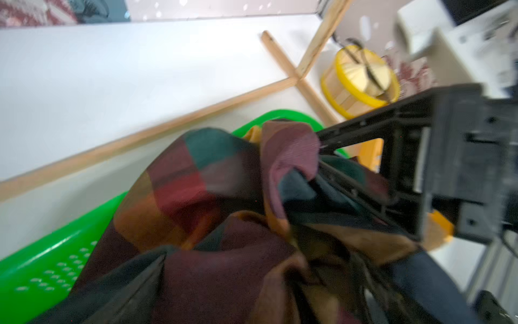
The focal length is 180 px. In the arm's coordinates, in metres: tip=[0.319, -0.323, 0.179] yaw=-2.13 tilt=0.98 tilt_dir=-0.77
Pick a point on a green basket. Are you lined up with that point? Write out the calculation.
Green basket: pixel (51, 272)
Where the gripper would land if lowered vertically: (219, 260)
Offset right in the picture ≈ -0.132 m
Offset up in the picture ≈ -0.007 m
Picture right, in the arm's axes = (cos(yaw), sin(yaw)) = (cos(-2.13), sin(-2.13)) = (-0.531, -0.848)
Picture up, in the arm's axes = (-sin(yaw), cos(yaw)) = (0.848, -0.531)
Move = offset right × picture right + offset up × picture up = -0.132 × (-0.531, -0.848) + (-0.007) × (0.848, -0.531) = (0.064, 0.116) m
Goal = tip + move = (0.319, -0.323) + (0.064, 0.116) = (0.383, -0.207) m
Distance to move = √(0.064² + 0.116²) = 0.132 m
Lined up (within 0.02 m)? 0.132 ≥ 0.02, so no
